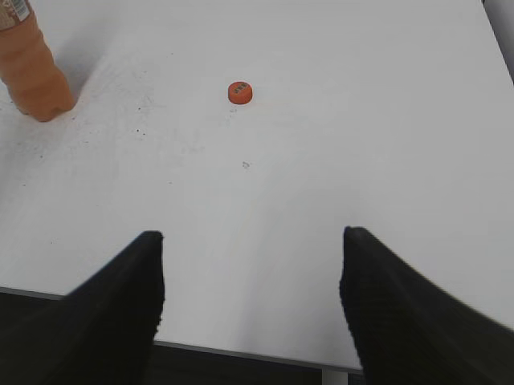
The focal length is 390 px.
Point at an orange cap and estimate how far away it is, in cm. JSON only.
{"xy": [239, 90], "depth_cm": 46.9}
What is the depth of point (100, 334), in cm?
7.4
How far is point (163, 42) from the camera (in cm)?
54.2
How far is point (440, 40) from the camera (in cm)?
55.0
